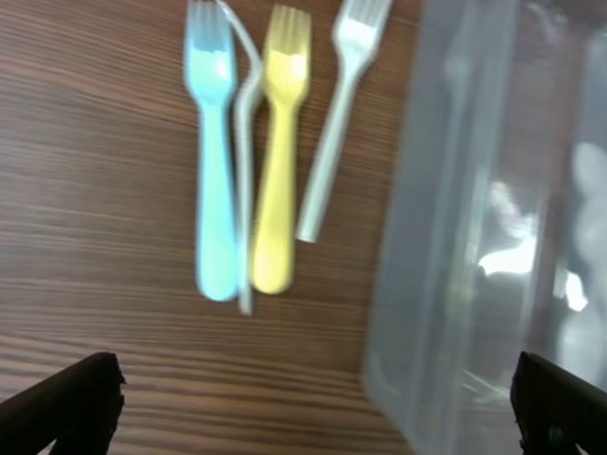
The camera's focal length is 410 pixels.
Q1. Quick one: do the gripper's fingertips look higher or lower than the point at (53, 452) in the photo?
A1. The gripper's fingertips are higher in the photo.

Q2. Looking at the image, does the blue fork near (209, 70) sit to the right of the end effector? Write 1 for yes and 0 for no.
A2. 0

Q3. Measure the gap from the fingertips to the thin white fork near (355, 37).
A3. My estimate: 8.5 inches.

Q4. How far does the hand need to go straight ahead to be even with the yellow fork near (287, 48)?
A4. I'd say 7.5 inches.

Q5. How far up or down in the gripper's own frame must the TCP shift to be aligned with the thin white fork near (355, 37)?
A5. It's 2.7 inches up.

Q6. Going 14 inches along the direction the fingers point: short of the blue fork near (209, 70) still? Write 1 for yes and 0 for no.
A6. 0

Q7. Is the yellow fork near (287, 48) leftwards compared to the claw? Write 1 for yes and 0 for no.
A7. 1

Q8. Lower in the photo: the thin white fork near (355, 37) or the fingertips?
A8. In the photo, the fingertips appear lower than the thin white fork near (355, 37).

